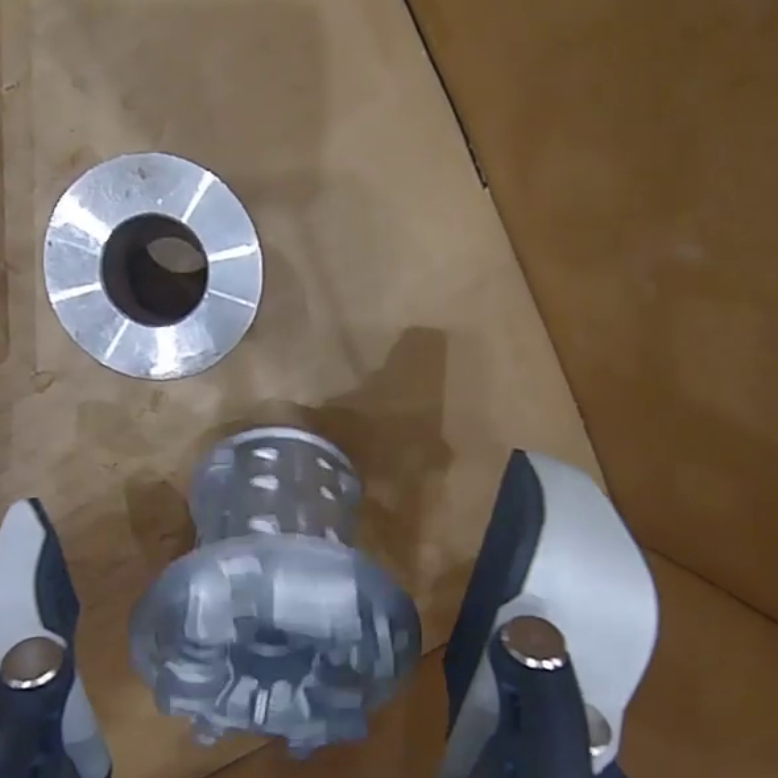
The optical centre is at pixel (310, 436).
**Question:** quick one: x, y, z of the metal disc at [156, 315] from the camera in meters? axes x right, y down, z forward.
**Answer:** -0.037, -0.032, 0.151

